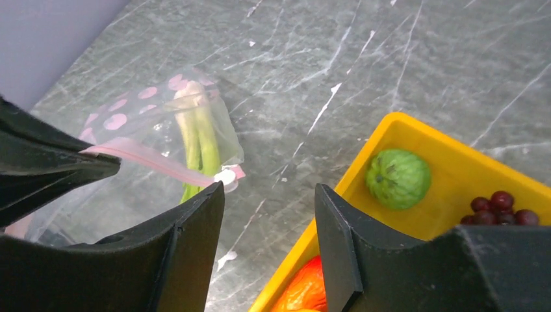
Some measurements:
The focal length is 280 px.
The yellow plastic tray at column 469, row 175 is how far from the camera?
0.331 metres.

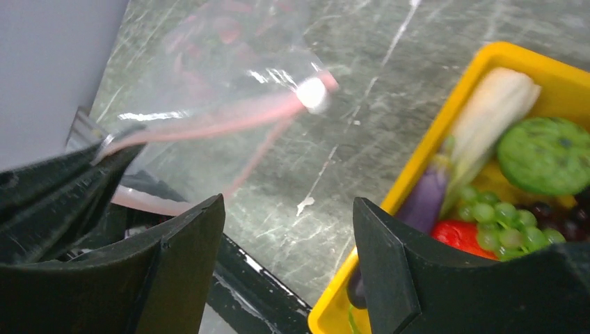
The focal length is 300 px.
The yellow tray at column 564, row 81 is how far from the camera?
0.264 metres.

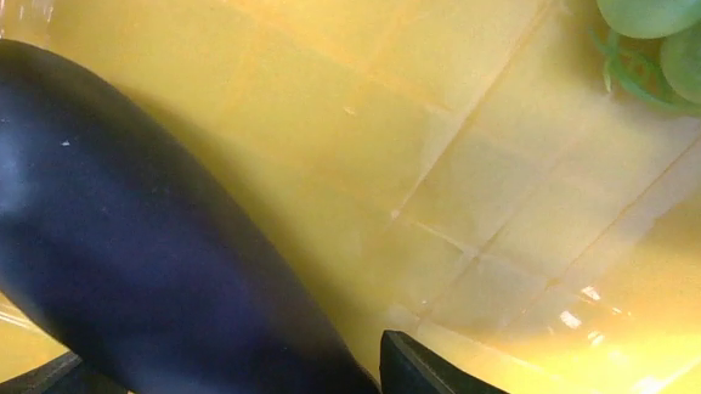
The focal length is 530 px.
The eggplant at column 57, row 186 is how far from the camera?
0.088 metres.

